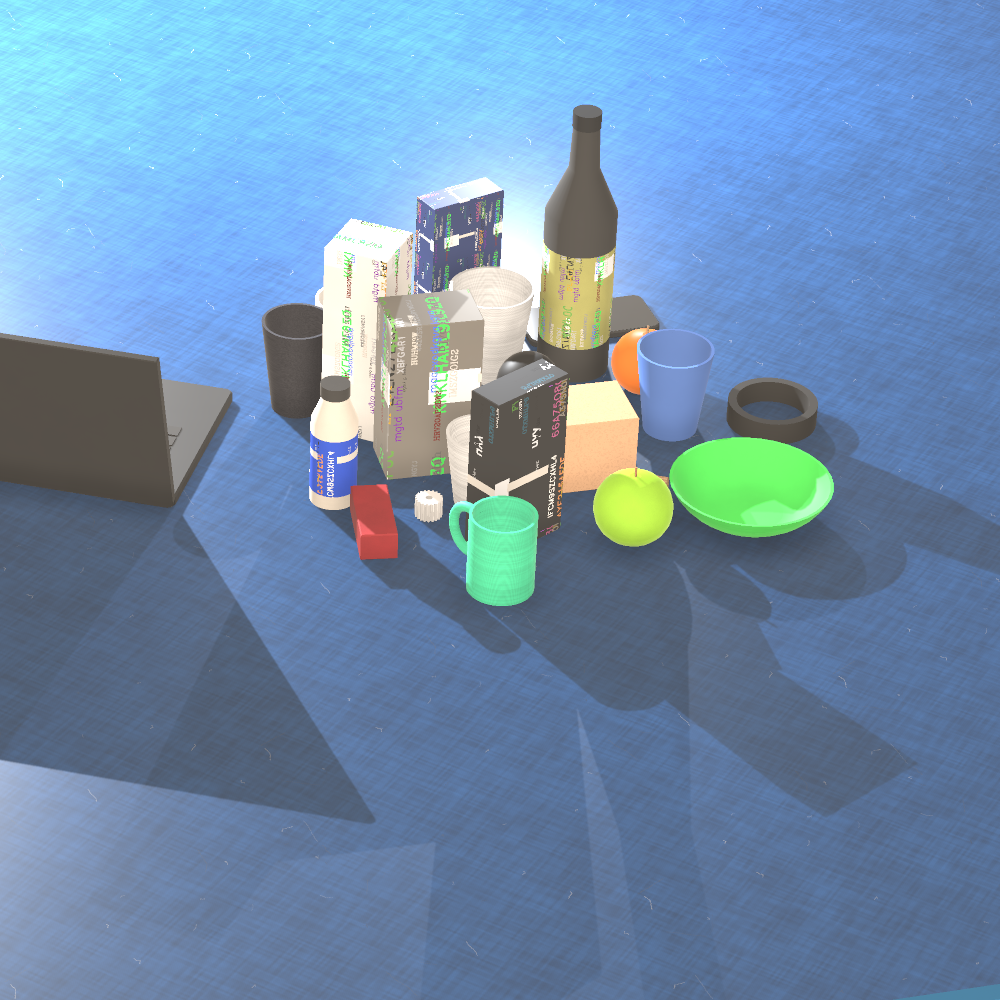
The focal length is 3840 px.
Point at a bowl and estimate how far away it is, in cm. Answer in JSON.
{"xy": [751, 486], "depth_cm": 388.1}
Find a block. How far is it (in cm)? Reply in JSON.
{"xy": [373, 522], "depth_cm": 375.1}
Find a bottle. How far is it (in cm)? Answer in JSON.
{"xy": [333, 445], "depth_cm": 377.8}
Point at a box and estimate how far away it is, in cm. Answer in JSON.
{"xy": [520, 440], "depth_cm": 370.2}
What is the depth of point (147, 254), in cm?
423.4
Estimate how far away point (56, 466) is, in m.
3.80
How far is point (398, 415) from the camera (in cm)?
383.0
